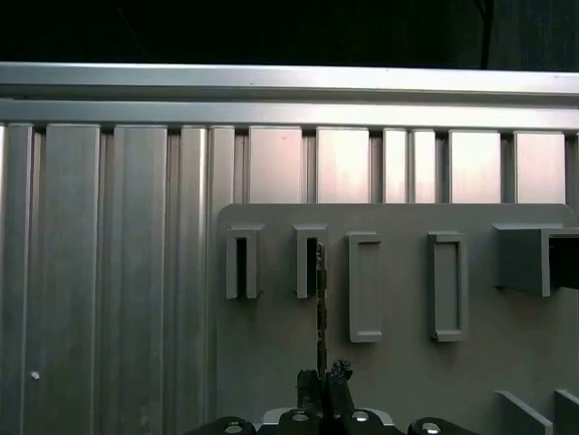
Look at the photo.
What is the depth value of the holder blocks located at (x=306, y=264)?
0.209 m.
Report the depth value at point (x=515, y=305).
0.224 m.
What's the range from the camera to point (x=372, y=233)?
0.214 m.
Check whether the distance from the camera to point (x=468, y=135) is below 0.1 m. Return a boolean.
False
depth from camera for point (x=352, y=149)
0.232 m.
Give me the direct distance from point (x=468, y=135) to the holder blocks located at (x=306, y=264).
0.124 m.
